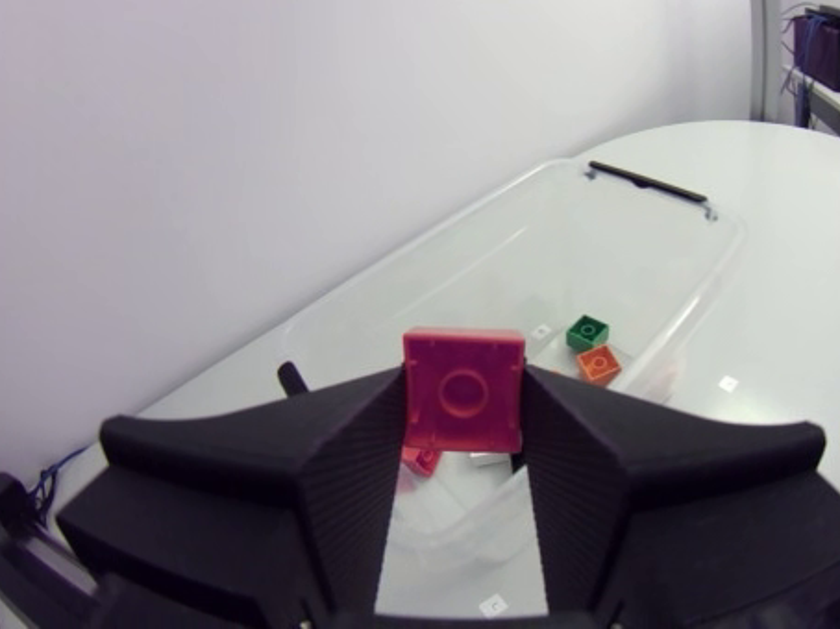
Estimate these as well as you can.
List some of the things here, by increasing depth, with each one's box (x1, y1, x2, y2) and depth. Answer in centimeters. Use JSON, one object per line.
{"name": "clear plastic storage box", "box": [272, 161, 744, 618], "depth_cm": 38.0}
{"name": "green plastic block", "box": [566, 314, 609, 352], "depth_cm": 38.9}

